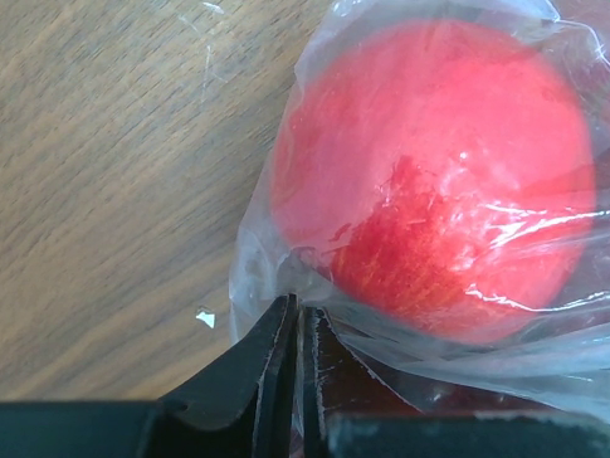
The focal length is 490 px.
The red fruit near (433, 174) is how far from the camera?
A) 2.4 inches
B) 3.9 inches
B)

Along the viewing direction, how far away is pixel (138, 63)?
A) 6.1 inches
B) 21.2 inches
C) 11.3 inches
A)

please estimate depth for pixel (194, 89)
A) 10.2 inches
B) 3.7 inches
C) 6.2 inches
C)

